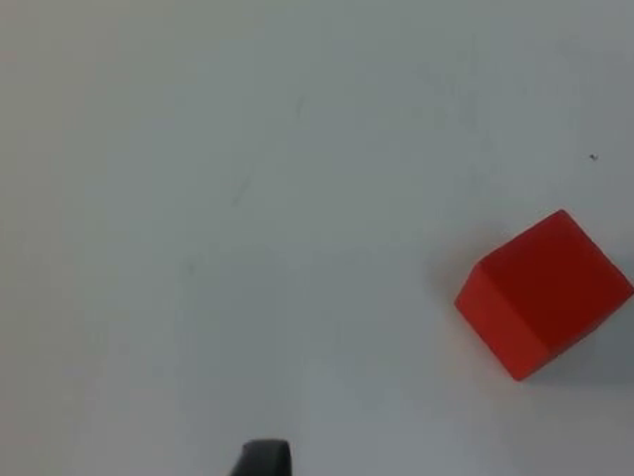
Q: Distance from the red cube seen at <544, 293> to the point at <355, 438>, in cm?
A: The 3D distance between the point at <355, 438> and the red cube seen at <544, 293> comes to 10.3 centimeters.
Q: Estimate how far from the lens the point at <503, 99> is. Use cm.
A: The point at <503, 99> lies at roughly 47.0 centimeters from the camera.
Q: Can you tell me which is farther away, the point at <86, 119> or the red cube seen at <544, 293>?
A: Between the point at <86, 119> and the red cube seen at <544, 293>, the greater distance from the camera belongs to the point at <86, 119>.
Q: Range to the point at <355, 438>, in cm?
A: Along the camera's viewing axis, the point at <355, 438> is 38.0 centimeters out.
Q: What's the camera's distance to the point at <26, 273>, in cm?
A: The depth of the point at <26, 273> is 40.7 centimeters.
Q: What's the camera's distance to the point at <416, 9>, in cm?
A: In camera coordinates, the point at <416, 9> has a depth of 49.5 centimeters.
